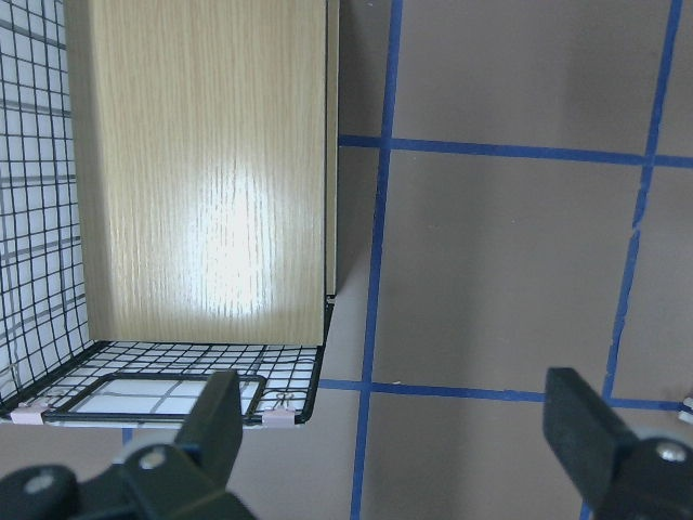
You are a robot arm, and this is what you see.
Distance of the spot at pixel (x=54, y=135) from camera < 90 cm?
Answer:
yes
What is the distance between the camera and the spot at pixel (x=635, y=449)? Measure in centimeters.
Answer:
Close to 10 cm.
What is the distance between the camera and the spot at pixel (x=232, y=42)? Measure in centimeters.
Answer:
Depth: 39 cm.
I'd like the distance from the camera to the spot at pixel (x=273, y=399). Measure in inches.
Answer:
It's roughly 14 in from the lens.
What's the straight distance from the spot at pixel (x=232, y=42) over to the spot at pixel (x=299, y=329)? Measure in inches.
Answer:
Best guess: 9 in.
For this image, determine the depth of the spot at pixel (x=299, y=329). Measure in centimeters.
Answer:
It's about 44 cm away.
